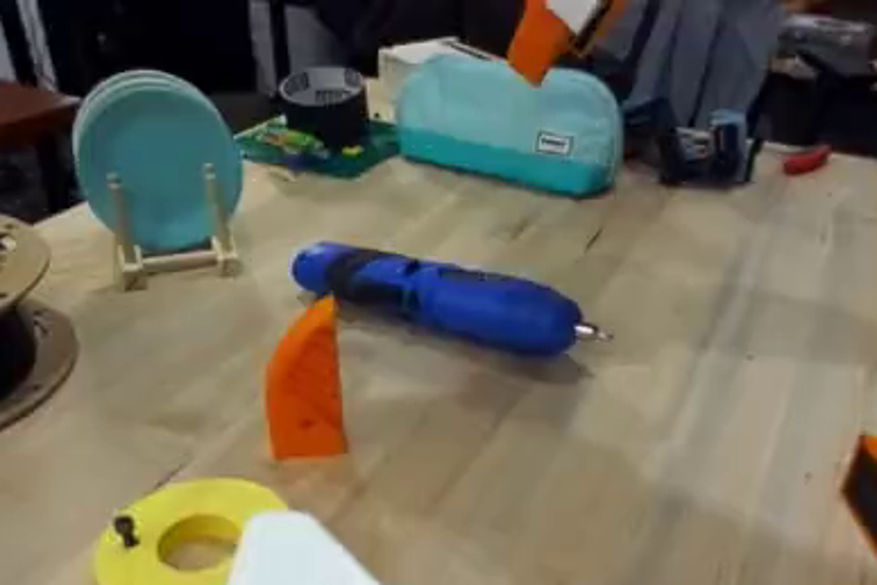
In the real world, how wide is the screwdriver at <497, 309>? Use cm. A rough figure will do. 4 cm
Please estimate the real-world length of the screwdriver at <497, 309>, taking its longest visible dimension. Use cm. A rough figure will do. 22 cm
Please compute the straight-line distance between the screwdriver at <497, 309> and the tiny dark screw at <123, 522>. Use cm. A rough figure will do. 25 cm
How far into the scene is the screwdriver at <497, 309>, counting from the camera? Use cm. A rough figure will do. 51 cm
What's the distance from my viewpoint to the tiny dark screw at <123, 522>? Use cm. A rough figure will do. 36 cm
